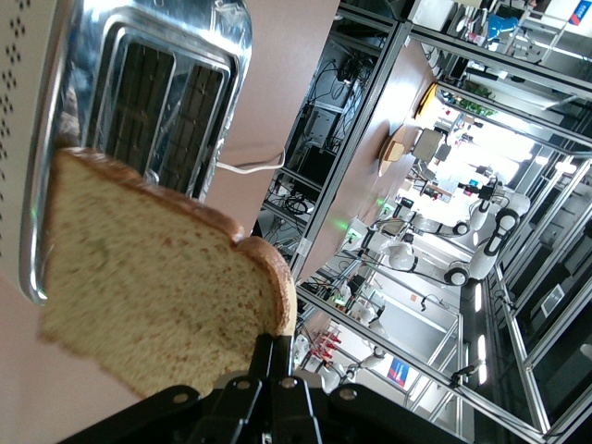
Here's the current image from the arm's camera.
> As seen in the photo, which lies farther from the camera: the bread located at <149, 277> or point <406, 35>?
Point <406, 35>.
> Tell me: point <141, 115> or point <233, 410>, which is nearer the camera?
Point <233, 410>.
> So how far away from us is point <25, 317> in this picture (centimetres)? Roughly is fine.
Approximately 44 cm.
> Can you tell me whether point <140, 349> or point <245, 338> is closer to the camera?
Point <245, 338>.
